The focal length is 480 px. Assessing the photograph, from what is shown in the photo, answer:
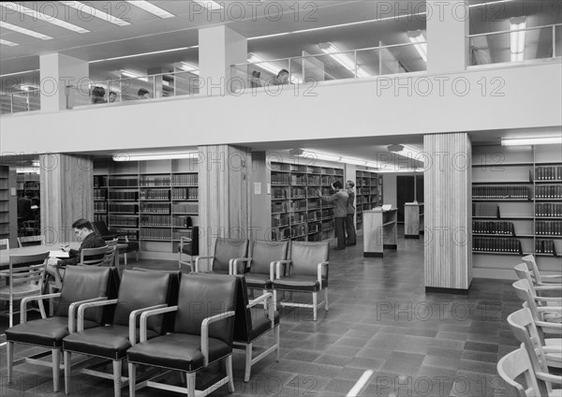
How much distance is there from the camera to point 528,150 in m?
8.12

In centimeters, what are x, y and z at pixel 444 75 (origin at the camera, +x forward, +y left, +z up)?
(684, -233, 176)

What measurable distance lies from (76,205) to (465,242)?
7742 millimetres

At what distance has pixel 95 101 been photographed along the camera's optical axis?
1019cm

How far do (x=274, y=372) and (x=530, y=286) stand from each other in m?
2.22

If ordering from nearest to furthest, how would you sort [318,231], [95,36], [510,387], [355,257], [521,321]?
1. [510,387]
2. [521,321]
3. [95,36]
4. [355,257]
5. [318,231]

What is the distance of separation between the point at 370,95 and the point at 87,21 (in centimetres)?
503

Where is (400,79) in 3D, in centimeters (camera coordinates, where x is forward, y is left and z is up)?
(712, -178, 178)

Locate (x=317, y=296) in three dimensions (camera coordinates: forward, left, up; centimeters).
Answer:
(688, -53, -141)

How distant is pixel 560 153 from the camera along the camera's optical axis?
25.9ft

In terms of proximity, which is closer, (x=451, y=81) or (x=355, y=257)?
(x=451, y=81)

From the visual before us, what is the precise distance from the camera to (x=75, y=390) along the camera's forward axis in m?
3.71

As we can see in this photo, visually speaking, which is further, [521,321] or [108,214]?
[108,214]

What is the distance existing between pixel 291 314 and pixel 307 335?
3.05ft

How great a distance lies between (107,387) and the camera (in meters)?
3.78

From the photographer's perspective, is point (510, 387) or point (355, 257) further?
point (355, 257)

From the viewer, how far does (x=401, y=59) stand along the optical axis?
1116 cm

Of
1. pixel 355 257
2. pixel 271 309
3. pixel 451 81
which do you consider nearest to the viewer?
pixel 271 309

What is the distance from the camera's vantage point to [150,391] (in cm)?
369

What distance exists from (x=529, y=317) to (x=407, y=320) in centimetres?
300

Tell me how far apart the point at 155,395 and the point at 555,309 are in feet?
9.90

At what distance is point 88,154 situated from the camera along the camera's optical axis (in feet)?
34.1

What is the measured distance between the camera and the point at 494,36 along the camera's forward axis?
9.90 meters
